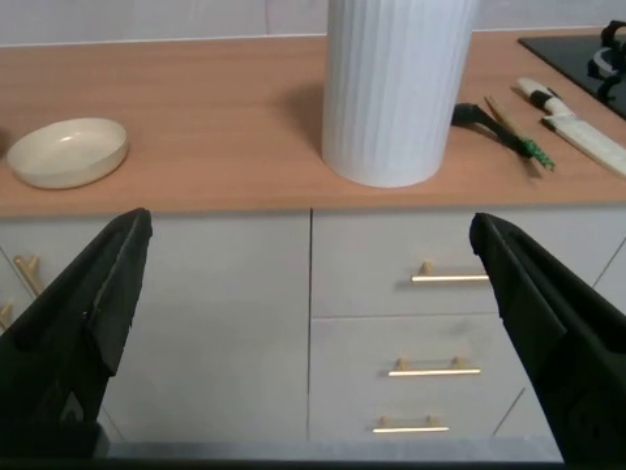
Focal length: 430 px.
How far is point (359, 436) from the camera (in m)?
0.941
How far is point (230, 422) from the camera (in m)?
0.887
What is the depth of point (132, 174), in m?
0.467
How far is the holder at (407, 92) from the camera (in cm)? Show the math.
Real size ~ 12.6 cm
Edges: (325, 88), (456, 95)
Size in the image = sqrt((456 - 325)**2 + (95 - 88)**2) = 131 px
Depth = focal length * real size / size in the image = 430 * 12.6 / 131 = 41.4 cm
